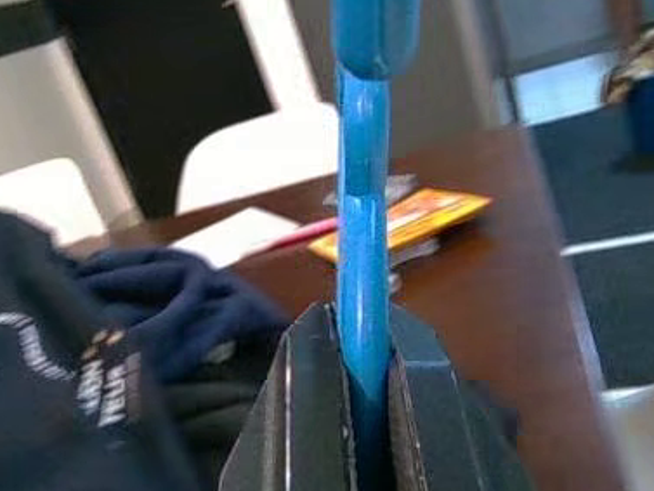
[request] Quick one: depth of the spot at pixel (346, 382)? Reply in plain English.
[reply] From where the picture was taken, the spot at pixel (346, 382) is about 8 centimeters away.
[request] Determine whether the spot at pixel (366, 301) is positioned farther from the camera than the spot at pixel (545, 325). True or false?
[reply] false
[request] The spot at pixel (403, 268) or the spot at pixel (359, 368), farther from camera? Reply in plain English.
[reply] Seen from the camera, of the spot at pixel (403, 268) and the spot at pixel (359, 368) the further one is the spot at pixel (403, 268).
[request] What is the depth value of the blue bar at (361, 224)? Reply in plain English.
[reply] The estimated depth of the blue bar at (361, 224) from the camera is 9 centimeters.
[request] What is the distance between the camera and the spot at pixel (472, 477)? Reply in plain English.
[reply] The spot at pixel (472, 477) has a depth from the camera of 7 centimeters.
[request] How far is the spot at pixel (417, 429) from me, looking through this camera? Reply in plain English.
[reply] In this image, the depth of the spot at pixel (417, 429) is roughly 8 centimeters.
